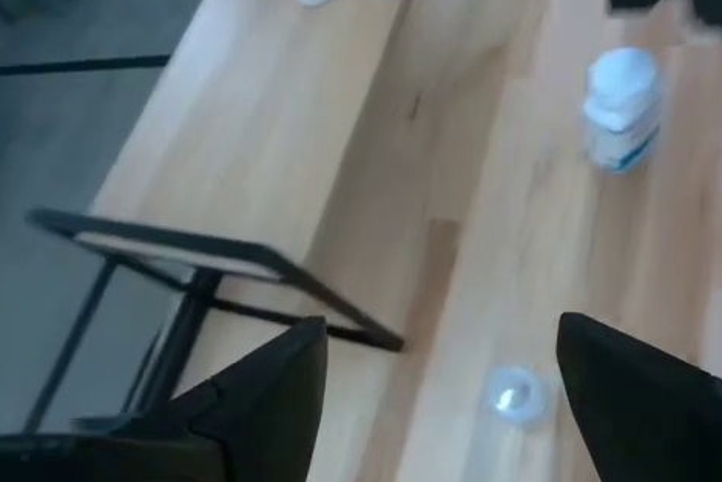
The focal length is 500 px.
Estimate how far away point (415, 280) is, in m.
0.41
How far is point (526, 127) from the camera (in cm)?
42.7
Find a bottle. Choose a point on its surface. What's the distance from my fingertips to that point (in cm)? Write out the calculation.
Where the fingertips would meet: at (441, 338), depth ≈ 11.0 cm
Bottle: at (622, 108), depth ≈ 32.5 cm
Ahead = object depth − fingertip depth = 32.5 − 11.0 = 21.5 cm
Right of the fingertips ≈ 13.8 cm
Down from the fingertips ≈ -11.2 cm
Total distance = √(ahead² + right² + down²) = √(21.5² + 13.8² + (-11.2)²) = 27.9 cm
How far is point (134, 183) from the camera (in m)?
0.34
